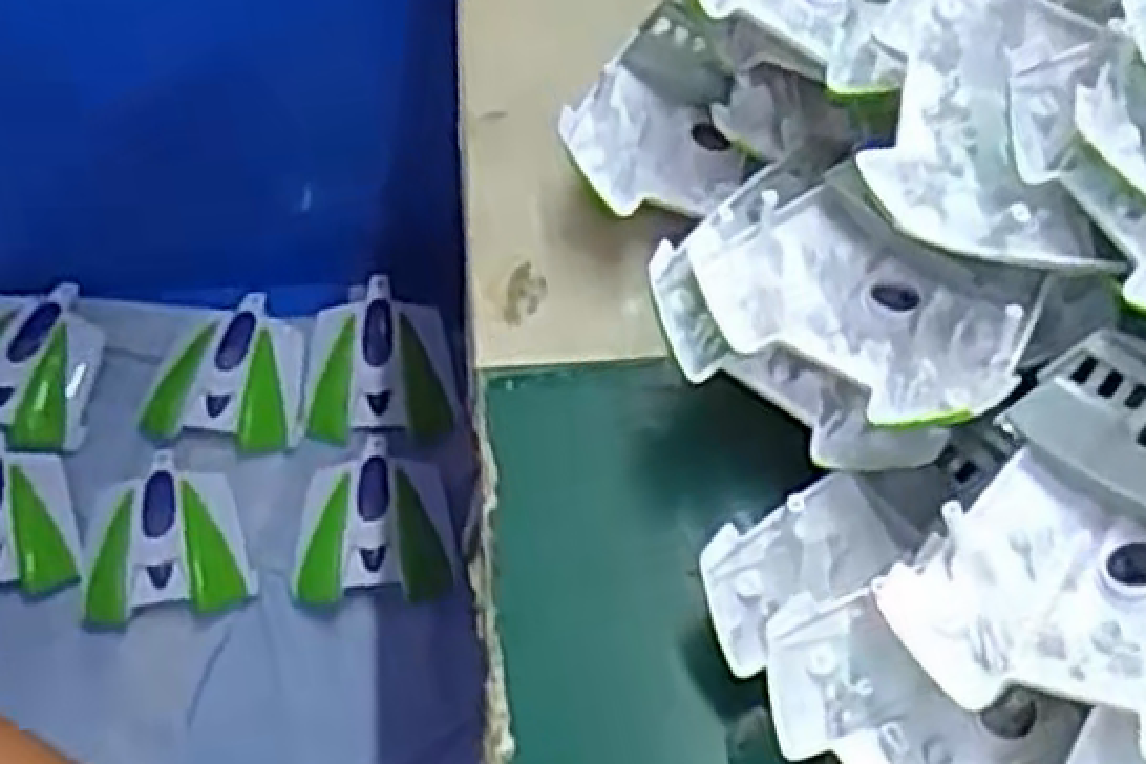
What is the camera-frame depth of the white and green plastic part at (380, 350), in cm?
86.6
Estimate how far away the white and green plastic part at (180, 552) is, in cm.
80.4
